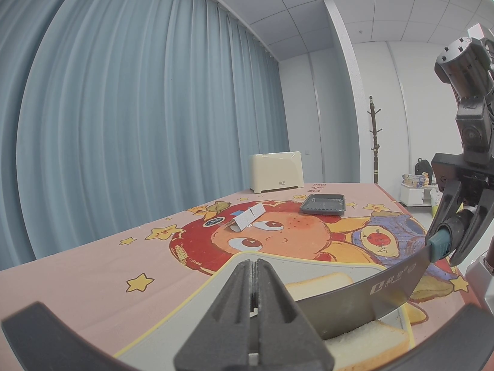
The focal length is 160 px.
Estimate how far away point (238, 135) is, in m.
1.566
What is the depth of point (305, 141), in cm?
271.1
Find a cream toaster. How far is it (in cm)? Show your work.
Location: (272, 171)
Opposite edges: (250, 174), (302, 169)
Apparent size = √((302 − 250)² + (174 − 169)²) = 52 px
Real size ≈ 23.0 cm
Depth = focal length × real size ÷ apparent size = 160 × 23.0 ÷ 52 = 70.8 cm
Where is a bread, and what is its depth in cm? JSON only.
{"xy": [322, 284], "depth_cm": 12.2}
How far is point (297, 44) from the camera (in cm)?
212.5
